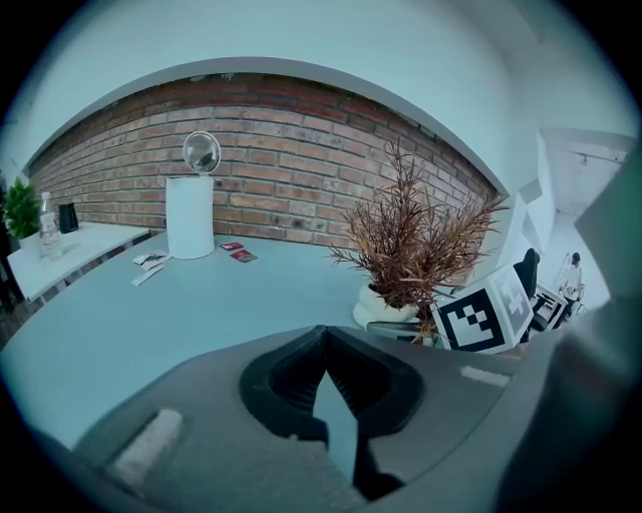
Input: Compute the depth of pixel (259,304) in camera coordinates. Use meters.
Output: 0.259 m
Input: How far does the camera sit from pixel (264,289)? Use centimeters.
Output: 30.3 cm
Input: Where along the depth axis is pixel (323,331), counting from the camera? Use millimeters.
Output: 98 mm
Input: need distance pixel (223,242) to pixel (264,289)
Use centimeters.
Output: 30.0 cm
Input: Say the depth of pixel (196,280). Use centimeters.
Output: 26.9 cm
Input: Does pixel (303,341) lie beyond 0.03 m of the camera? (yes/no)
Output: yes
